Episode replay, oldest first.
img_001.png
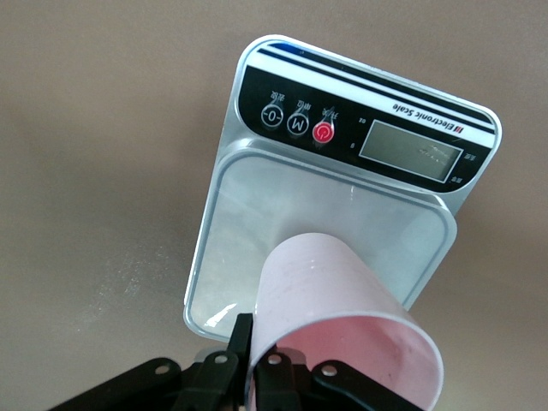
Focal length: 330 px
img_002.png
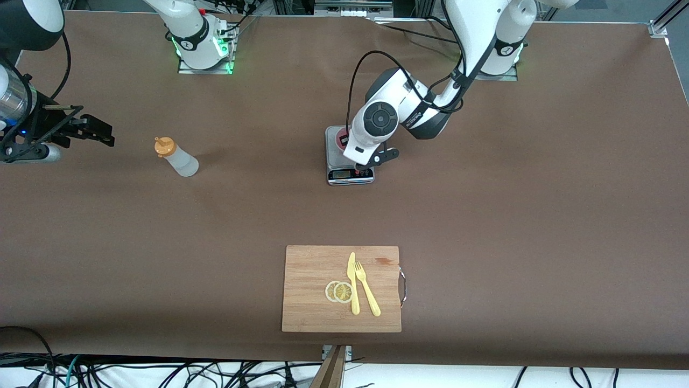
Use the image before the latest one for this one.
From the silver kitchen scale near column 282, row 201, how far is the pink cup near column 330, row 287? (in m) They're about 0.061 m apart.
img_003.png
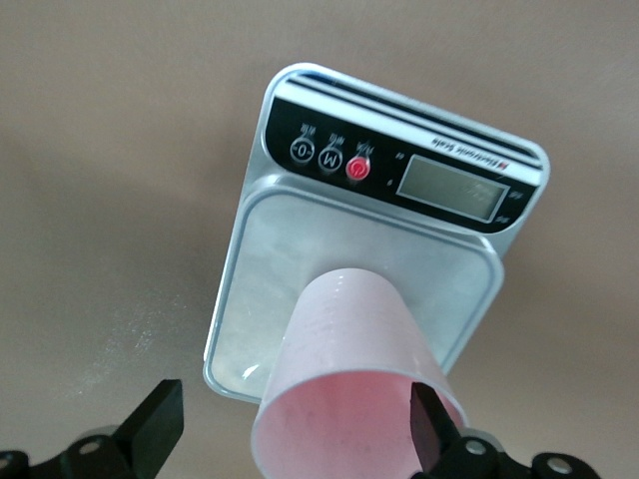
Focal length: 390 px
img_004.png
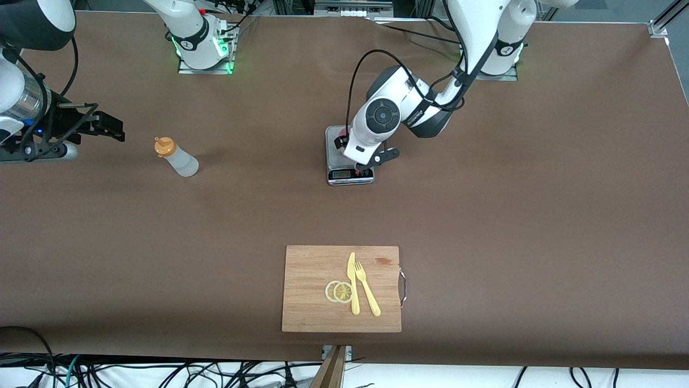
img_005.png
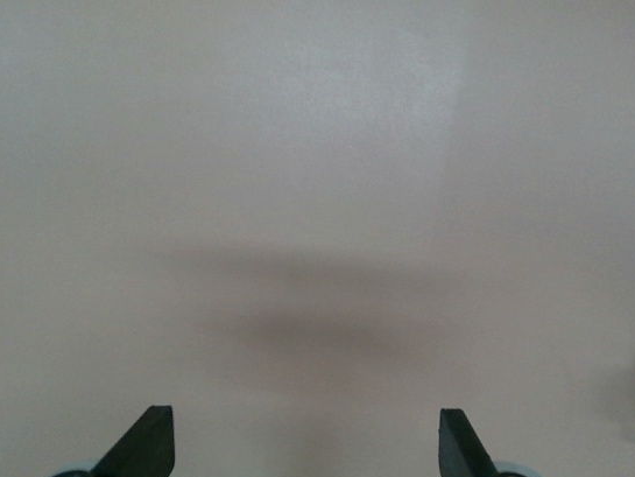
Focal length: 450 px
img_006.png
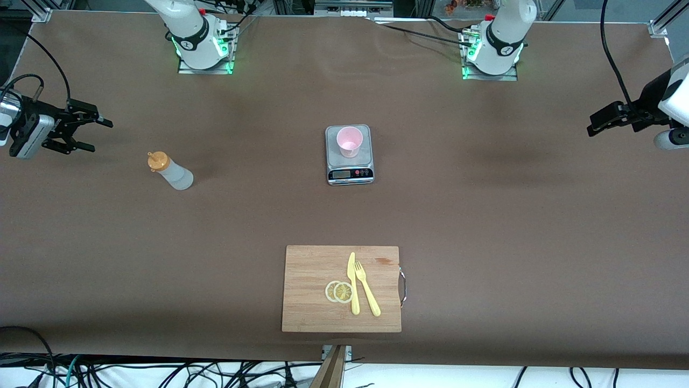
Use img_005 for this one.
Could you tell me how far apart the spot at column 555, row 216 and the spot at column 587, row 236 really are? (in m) Looks like 0.051 m.
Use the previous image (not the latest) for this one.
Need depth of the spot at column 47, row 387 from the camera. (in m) 0.622 m or so.
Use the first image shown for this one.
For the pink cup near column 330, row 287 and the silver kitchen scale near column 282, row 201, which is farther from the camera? Looks like the silver kitchen scale.
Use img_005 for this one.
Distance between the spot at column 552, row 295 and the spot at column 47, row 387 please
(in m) About 0.687 m apart.
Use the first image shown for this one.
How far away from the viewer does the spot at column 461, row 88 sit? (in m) Depth: 0.189 m.
